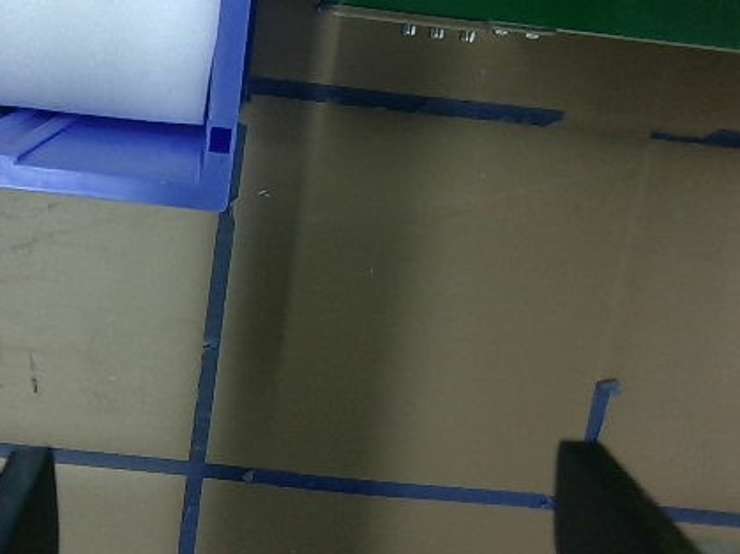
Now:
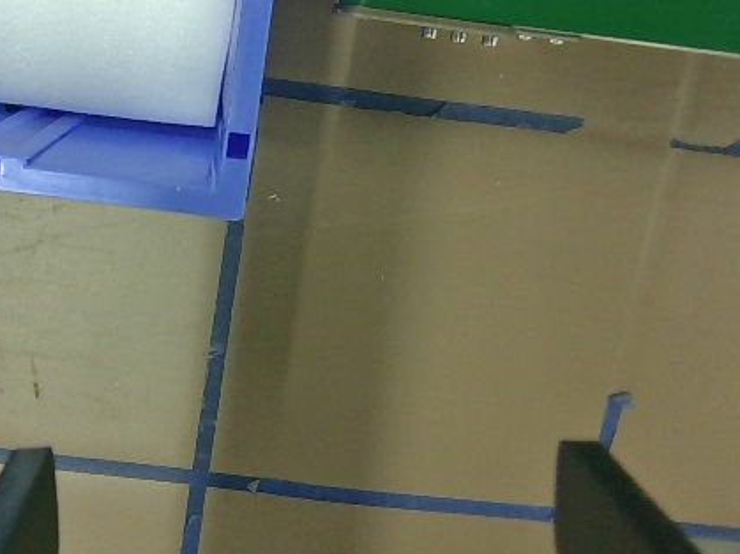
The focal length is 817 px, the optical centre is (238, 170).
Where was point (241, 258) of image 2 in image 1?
[232, 253]
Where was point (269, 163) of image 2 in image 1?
[257, 159]
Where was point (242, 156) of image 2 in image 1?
[225, 150]
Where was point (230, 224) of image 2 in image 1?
[220, 220]
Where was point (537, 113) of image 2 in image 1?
[519, 107]
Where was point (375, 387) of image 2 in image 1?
[366, 377]
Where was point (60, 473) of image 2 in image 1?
[60, 468]
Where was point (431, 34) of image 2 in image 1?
[410, 31]
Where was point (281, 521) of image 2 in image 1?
[277, 511]
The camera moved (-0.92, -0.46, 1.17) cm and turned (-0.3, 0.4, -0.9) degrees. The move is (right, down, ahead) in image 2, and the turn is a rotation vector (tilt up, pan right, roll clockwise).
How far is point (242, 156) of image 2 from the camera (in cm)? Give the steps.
In image 1: (225, 150)
Lens distortion: small
Corrected for the turn = (225, 150) rotated by (0.3, -0.4, 0.9) degrees = (220, 145)
Disparity in x = 220 - 242 = -22 px
Pixels from centre = 220 - 238 = -18 px
Depth = (focal length * move right - pixels from centre * move ahead) / disparity = (817 * (-0.92) - (-18) * 1.17) / (-22) = (-751.64 - (-21.06)) / (-22) = -730.58 / (-22) = 33.2 cm
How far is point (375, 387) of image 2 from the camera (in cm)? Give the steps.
In image 1: (366, 377)
Lens distortion: small
Corrected for the turn = (366, 377) rotated by (0.3, -0.4, 0.9) degrees = (357, 374)
Disparity in x = 357 - 375 = -18 px
Pixels from centre = 357 - 238 = 119 px
Depth = (focal length * move right - pixels from centre * move ahead) / disparity = (817 * (-0.92) - 119 * 1.17) / (-18) = (-751.64 - 139.23) / (-18) = -890.87 / (-18) = 49.5 cm
